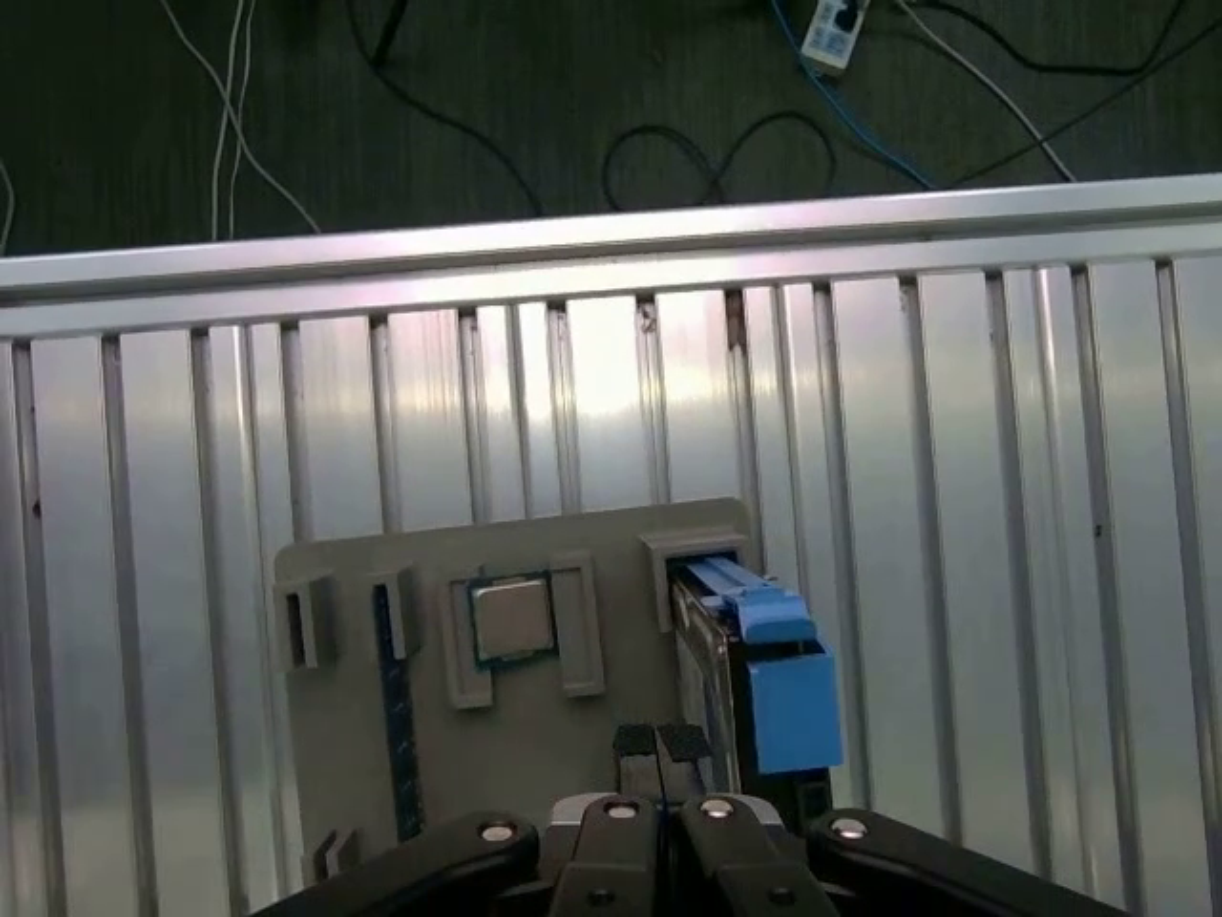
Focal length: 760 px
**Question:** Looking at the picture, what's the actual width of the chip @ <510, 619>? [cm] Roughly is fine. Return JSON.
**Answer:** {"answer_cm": 3}

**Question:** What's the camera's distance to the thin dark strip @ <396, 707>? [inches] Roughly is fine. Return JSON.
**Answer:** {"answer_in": 12}

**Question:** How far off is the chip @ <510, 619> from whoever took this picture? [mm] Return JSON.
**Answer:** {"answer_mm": 317}

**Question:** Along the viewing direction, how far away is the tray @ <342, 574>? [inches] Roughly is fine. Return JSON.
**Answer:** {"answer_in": 13}

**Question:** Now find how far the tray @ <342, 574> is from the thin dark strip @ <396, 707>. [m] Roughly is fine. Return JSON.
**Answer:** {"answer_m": 0.06}

